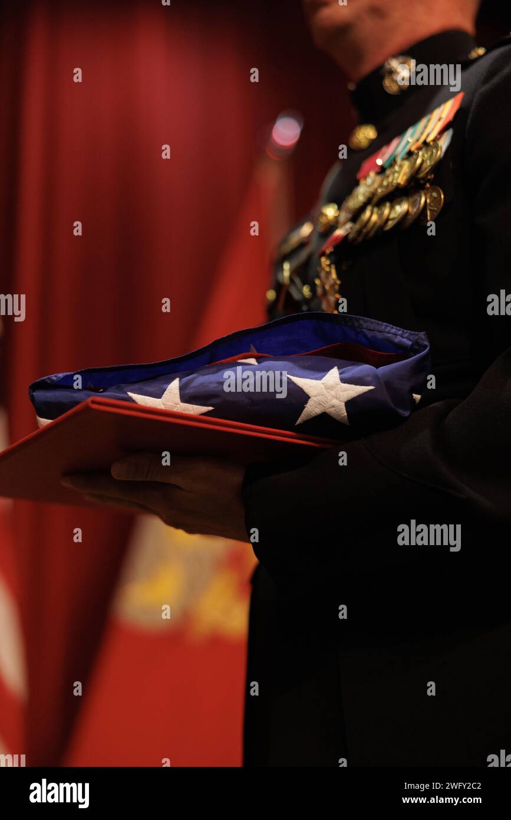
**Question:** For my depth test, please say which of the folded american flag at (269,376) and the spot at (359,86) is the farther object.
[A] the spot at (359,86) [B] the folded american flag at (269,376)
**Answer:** [A] the spot at (359,86)

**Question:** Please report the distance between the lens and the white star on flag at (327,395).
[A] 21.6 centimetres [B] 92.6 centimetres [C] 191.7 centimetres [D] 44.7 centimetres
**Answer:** [B] 92.6 centimetres

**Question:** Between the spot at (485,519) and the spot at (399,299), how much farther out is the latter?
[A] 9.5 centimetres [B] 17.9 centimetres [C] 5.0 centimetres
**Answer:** [B] 17.9 centimetres

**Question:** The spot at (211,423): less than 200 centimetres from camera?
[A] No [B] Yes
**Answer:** [B] Yes

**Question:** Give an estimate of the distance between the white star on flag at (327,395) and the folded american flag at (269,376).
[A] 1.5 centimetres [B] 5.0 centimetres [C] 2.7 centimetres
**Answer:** [B] 5.0 centimetres

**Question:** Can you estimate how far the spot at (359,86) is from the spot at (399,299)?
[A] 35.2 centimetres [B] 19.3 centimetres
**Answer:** [A] 35.2 centimetres

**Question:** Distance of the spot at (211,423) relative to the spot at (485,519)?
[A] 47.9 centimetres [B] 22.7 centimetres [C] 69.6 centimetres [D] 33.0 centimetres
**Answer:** [B] 22.7 centimetres

